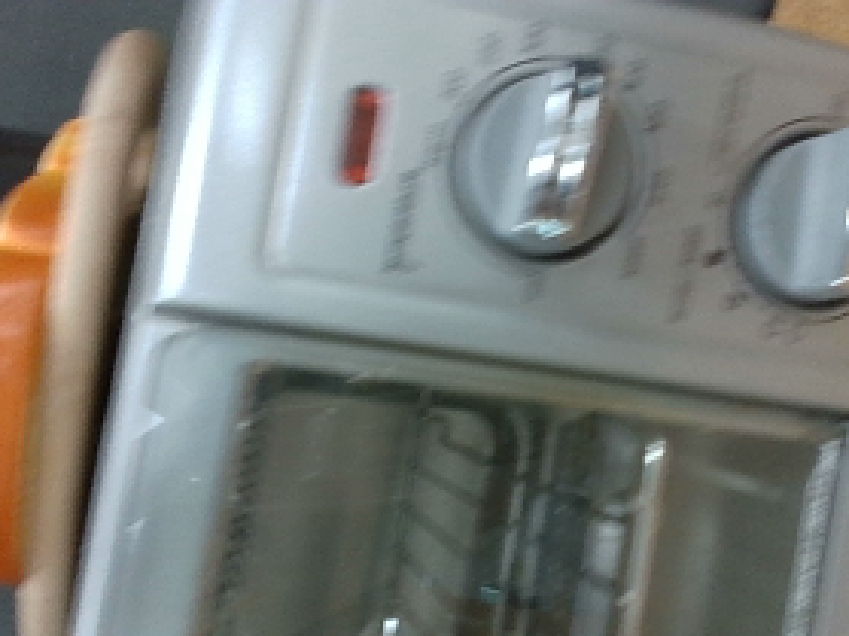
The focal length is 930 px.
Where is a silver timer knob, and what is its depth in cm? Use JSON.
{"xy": [820, 208], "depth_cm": 19.3}
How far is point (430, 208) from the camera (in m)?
0.189
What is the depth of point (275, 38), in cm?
18.7
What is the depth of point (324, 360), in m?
0.193
